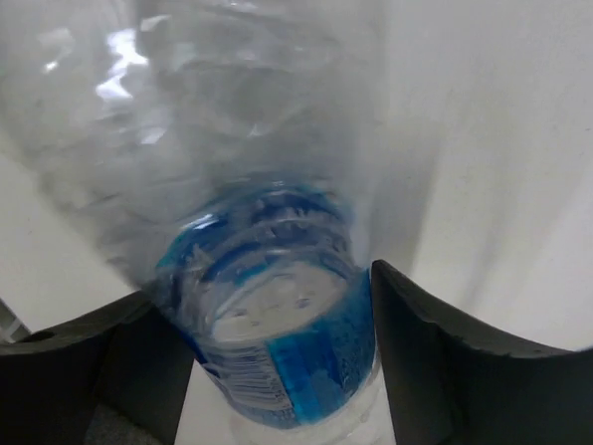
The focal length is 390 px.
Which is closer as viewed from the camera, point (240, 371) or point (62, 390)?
point (62, 390)

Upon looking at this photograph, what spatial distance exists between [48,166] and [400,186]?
0.11m

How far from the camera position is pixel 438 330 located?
0.08 meters

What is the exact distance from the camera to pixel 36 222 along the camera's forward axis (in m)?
0.14

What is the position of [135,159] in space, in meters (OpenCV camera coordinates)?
(-0.049, -0.019, 0.120)

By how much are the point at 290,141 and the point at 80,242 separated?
0.09 meters

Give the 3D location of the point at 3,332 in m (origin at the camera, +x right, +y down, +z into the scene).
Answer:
(-0.135, 0.050, 0.181)

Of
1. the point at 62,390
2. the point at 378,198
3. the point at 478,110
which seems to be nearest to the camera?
the point at 62,390

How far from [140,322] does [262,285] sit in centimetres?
3.3

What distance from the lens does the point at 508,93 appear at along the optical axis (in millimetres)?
106

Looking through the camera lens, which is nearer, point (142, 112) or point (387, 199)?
point (142, 112)

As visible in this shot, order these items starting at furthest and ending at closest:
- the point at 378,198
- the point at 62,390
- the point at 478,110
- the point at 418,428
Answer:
the point at 378,198, the point at 478,110, the point at 418,428, the point at 62,390

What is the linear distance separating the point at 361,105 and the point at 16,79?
0.308ft

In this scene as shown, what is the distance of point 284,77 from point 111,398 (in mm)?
85

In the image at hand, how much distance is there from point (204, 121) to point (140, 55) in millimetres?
23

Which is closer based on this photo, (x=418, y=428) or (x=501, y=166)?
(x=418, y=428)

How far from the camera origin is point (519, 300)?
169 mm

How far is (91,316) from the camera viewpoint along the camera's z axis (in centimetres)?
9.0

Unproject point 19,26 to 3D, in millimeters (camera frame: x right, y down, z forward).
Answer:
(-69, -49, 96)

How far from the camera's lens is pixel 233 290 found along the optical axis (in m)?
0.11

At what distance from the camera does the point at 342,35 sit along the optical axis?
0.10 meters

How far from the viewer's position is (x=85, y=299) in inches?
6.66

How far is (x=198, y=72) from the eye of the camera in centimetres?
10.4
